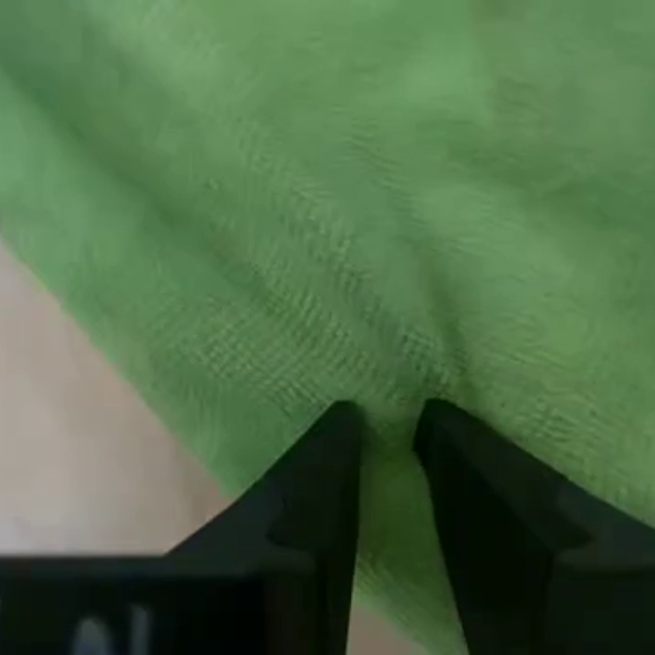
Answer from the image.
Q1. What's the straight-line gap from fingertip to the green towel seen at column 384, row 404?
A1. 0.3 in

